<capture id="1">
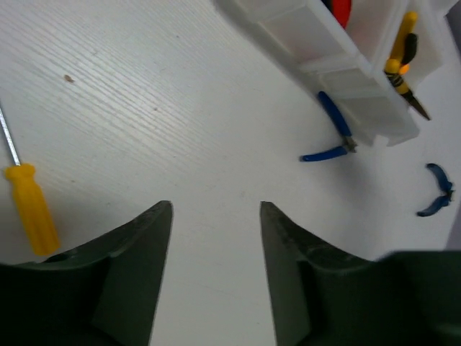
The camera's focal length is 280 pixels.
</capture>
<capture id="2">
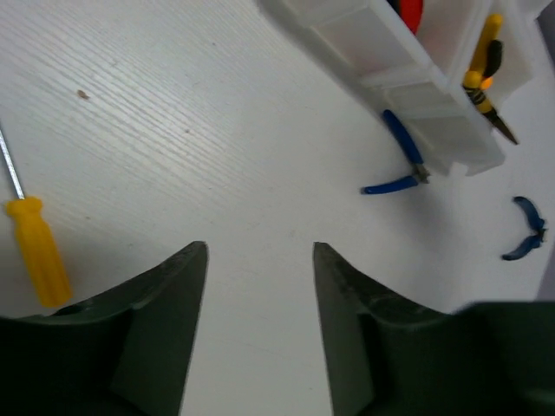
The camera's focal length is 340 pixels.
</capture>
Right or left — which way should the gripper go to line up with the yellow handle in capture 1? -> left
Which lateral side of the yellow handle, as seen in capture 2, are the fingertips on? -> right
